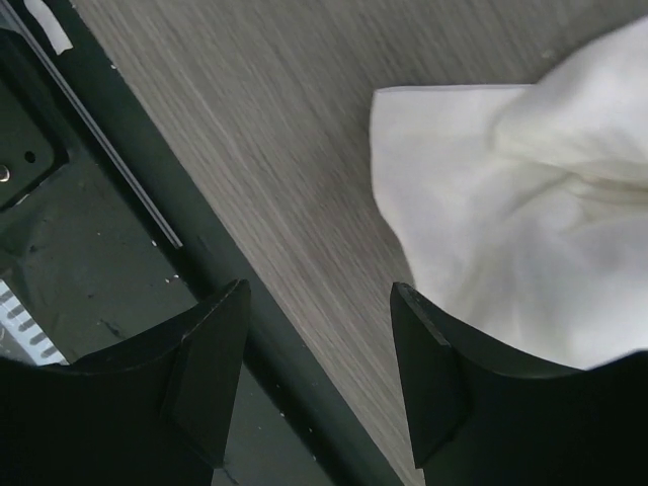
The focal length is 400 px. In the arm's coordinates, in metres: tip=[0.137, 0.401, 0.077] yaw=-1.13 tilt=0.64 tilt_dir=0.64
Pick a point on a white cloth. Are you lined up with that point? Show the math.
White cloth: pixel (511, 187)
Spot straight below the gripper: (336, 247)
Offset right in the image ≈ 0.085 m
Offset up in the image ≈ 0.034 m
Image right, in the arm's axes = (cos(yaw), sin(yaw)) = (cos(-1.13), sin(-1.13)) = (0.427, -0.904)
Image up, in the arm's axes = (-sin(yaw), cos(yaw)) = (0.904, 0.427)
Move = offset right × image right + offset up × image up = 0.085 × (0.427, -0.904) + 0.034 × (0.904, 0.427) = (0.067, -0.062) m
Target = tip + move = (0.137, 0.401) + (0.067, -0.062) = (0.204, 0.339) m
Distance to move = √(0.067² + (-0.062)²) = 0.091 m
Lined up (within 0.02 m)? 0.091 ≥ 0.02, so no
